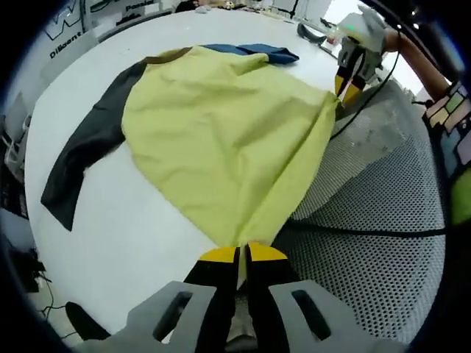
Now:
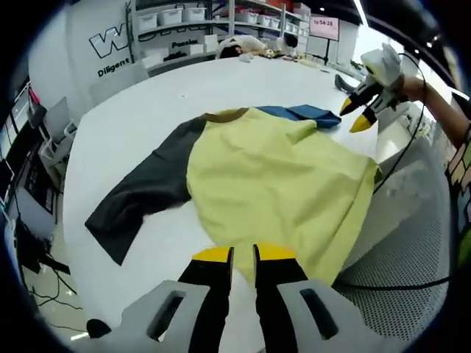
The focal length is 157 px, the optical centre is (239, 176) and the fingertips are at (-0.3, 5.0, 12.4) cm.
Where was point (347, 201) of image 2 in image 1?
[303, 125]
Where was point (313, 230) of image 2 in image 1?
[260, 153]
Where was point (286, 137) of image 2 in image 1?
[230, 67]
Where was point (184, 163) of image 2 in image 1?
[121, 107]
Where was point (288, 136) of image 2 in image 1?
[233, 67]
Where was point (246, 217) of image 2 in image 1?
[182, 146]
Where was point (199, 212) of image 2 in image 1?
[132, 151]
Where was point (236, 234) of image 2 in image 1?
[171, 167]
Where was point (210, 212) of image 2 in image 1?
[144, 148]
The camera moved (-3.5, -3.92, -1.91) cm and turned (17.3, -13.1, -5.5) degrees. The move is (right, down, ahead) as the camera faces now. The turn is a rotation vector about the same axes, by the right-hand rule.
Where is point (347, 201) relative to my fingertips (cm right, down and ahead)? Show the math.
Same point in image 1: (303, 125)
Lens distortion: too large to triangulate
Depth ≈ 20.9 cm
Right of the camera ≈ 17.8 cm
Down from the camera ≈ 4.2 cm
From the fingertips = (right, down, depth) - fingertips = (17.8, 4.2, 20.9) - (-0.3, 5.0, 12.4) = (18.1, -0.8, 8.5) cm
Between the fingers? no
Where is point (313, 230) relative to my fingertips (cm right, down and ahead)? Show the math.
Same point in image 1: (260, 153)
Lens distortion: too large to triangulate
Depth ≈ 19.1 cm
Right of the camera ≈ 10.3 cm
Down from the camera ≈ 7.6 cm
From the fingertips = (right, down, depth) - fingertips = (10.3, 7.6, 19.1) - (-0.3, 5.0, 12.4) = (10.6, 2.6, 6.7) cm
Between the fingers? no
